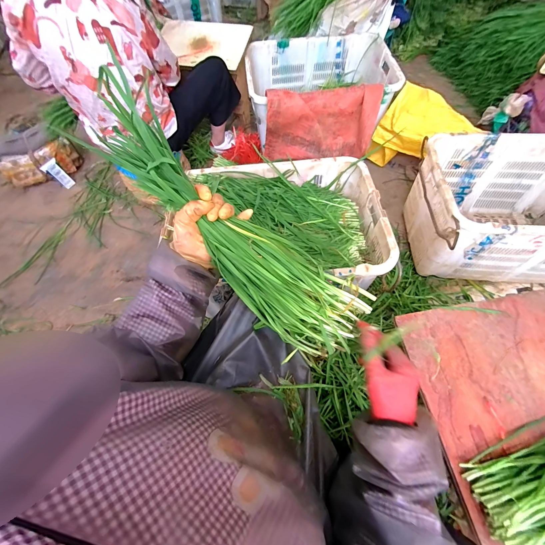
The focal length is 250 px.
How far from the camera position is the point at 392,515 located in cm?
28.1

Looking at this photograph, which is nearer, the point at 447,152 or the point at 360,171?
the point at 360,171

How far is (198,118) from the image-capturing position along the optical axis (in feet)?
3.57

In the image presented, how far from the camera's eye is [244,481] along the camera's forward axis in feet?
0.81

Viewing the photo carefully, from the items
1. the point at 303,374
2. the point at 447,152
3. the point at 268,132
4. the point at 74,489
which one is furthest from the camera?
the point at 268,132

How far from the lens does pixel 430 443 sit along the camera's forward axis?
31.1 cm

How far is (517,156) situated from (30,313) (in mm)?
2119

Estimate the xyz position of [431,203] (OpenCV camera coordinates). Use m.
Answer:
(0.575, -0.250, 0.909)

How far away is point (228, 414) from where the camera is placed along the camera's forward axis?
321mm

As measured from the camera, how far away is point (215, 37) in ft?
4.13

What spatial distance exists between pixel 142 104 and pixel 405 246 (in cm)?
118.4

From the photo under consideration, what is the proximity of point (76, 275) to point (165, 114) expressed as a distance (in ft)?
2.56

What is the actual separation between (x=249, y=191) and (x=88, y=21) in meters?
0.60

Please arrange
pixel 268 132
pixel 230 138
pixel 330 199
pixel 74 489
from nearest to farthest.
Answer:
pixel 74 489
pixel 330 199
pixel 268 132
pixel 230 138

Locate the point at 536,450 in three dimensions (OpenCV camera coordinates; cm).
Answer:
(48.5, 32.7, 46.0)

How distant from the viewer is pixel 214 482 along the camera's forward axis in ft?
0.75

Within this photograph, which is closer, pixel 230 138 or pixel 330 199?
pixel 330 199

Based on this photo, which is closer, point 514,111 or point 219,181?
point 219,181

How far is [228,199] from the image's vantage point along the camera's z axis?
0.78m

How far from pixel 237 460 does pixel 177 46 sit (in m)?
1.67

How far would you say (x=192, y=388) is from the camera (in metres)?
0.31

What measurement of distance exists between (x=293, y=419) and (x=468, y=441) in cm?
34.8

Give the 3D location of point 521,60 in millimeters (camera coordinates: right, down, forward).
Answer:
(1350, -1151, 1360)
